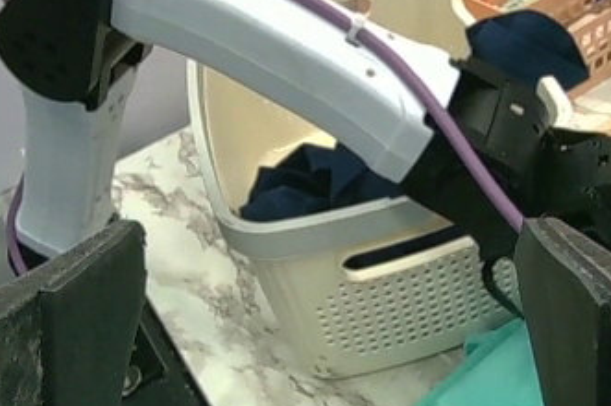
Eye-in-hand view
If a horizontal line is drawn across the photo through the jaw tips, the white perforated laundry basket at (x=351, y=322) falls below it.
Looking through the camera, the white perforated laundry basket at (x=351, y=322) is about 53.9 cm away.
